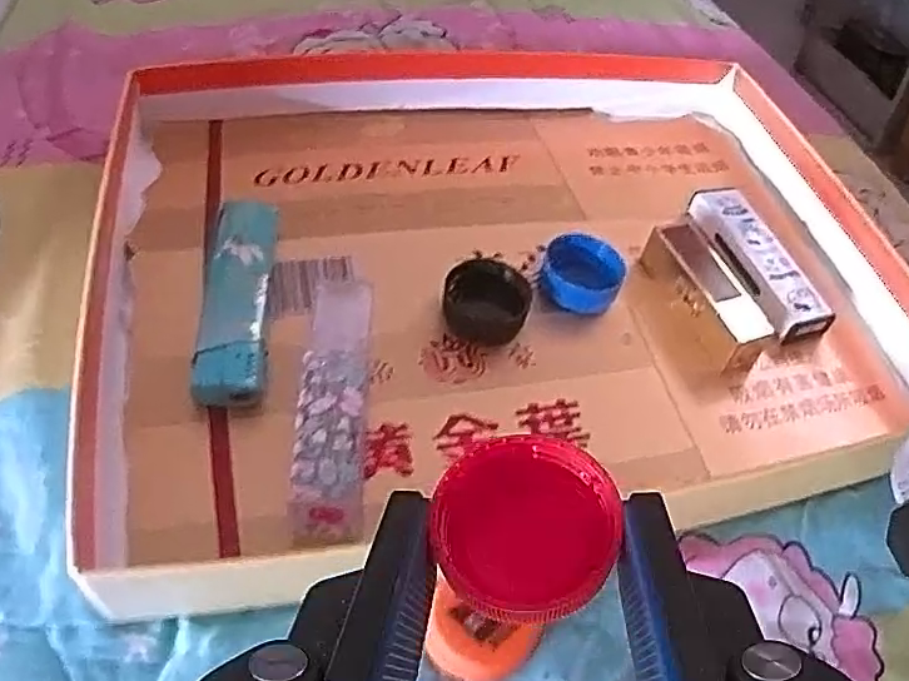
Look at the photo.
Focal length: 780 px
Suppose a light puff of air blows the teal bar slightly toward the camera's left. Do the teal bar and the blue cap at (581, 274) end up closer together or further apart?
further apart
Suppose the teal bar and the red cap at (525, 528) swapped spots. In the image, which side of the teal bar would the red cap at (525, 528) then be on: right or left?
left
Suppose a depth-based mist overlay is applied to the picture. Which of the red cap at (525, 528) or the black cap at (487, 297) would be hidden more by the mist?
the black cap
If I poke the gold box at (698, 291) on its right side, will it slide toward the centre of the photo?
yes
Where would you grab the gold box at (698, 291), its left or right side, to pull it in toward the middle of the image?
left
